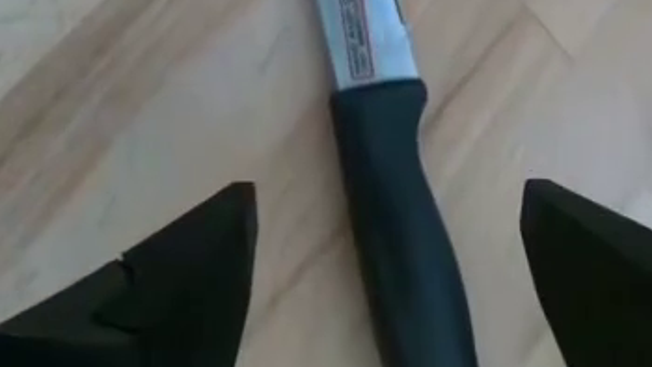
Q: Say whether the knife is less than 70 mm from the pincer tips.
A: Yes
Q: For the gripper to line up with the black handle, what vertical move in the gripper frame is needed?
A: Down: 21 mm
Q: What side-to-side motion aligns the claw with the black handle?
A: Right: 7 mm
